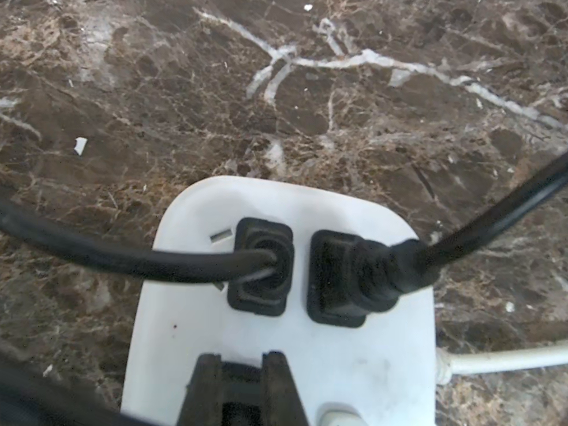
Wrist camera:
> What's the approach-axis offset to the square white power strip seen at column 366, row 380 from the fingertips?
Around 1.5 centimeters to go.
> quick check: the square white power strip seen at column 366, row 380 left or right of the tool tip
That's right.
